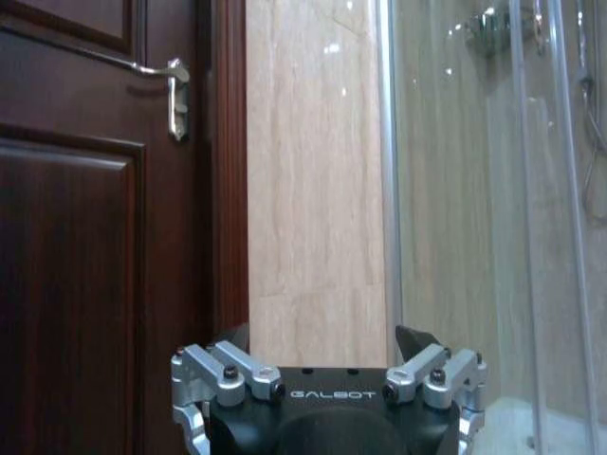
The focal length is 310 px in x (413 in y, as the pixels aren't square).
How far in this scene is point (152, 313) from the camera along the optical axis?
0.675m

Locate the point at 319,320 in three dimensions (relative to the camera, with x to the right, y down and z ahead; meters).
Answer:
(0.033, 0.178, 0.821)

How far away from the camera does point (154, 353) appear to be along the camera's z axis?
67.4 centimetres

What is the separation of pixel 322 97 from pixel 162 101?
1.350ft

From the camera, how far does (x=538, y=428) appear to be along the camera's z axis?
67.2 cm

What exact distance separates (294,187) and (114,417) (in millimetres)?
544

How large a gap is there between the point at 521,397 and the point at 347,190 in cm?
56.6

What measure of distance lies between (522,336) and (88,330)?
93.0 centimetres

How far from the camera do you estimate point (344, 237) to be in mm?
887

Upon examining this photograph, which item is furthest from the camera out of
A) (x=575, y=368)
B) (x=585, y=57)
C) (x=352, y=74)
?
(x=585, y=57)

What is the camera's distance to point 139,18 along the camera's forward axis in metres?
0.688

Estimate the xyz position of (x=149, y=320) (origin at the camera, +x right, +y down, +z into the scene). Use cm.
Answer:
(-34.4, 14.6, 67.2)

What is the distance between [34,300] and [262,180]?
18.50 inches

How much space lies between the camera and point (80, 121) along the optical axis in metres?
0.617

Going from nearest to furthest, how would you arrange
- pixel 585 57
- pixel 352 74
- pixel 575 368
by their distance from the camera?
pixel 575 368
pixel 352 74
pixel 585 57

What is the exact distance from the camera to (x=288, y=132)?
0.787m

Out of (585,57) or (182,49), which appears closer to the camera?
(182,49)

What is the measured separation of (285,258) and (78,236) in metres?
0.433

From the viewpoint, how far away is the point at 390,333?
0.951 meters

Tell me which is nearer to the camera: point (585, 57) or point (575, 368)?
point (575, 368)

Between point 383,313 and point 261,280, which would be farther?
point 383,313

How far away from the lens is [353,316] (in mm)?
896

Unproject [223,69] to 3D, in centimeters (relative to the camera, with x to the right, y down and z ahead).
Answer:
(-18.6, -27.1, 68.5)
